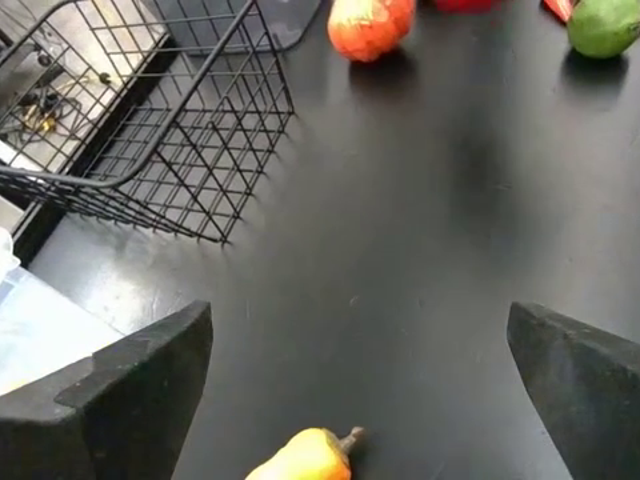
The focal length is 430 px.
The range from the camera to pixel (x=336, y=198) is 36.0 cm.
Straight-line distance, pixel (x=340, y=203) to pixel (x=395, y=76): 15.1 cm.
Looking through the camera, pixel (x=268, y=252) is about 35.4 cm away.
Measured from the camera, pixel (x=520, y=387) is 24.3 cm away.
When pixel (x=340, y=203) and pixel (x=104, y=391) are compared by camera distance, the farther is pixel (x=340, y=203).
